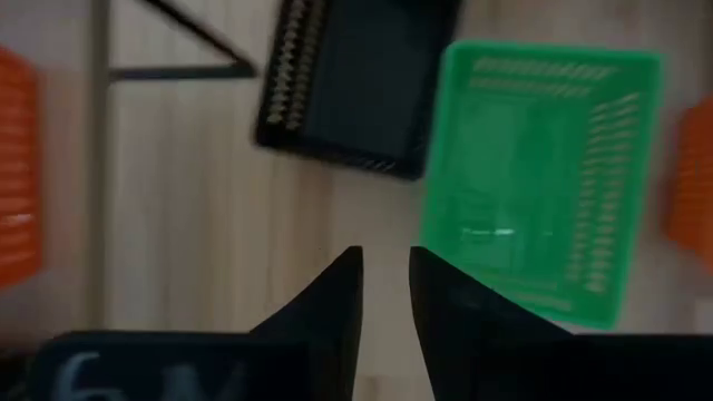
Nudging the orange basket near (x=20, y=252) so it sits nearer the image's vertical centre line means moving it which way, left or right?
Right
If the wrist turned the camera away from the green basket near (x=546, y=109), would it be turning left or right?
Left
